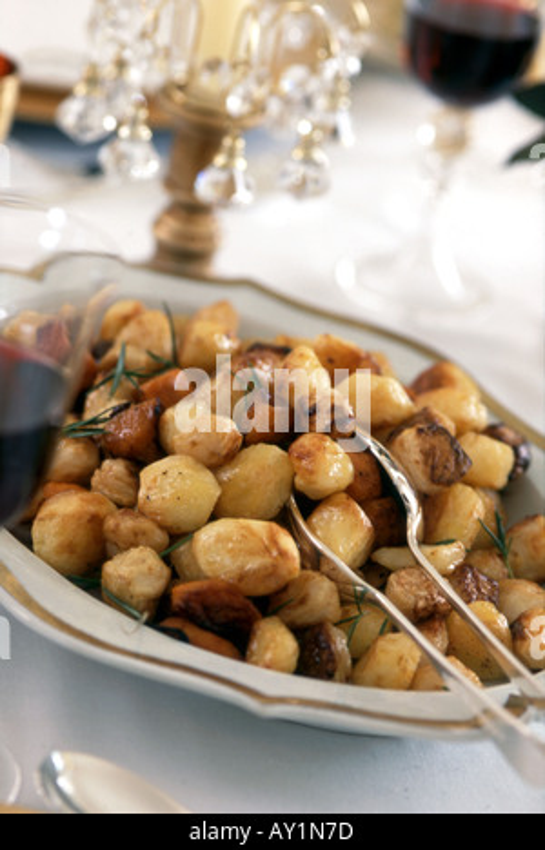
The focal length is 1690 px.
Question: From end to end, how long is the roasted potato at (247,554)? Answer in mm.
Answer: Around 53 millimetres, longest side.

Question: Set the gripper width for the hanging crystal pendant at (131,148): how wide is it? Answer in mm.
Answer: Maybe 38 millimetres.

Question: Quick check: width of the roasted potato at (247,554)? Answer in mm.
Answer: The roasted potato at (247,554): about 34 millimetres.

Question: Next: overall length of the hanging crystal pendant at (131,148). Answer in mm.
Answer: I make the hanging crystal pendant at (131,148) about 61 millimetres.

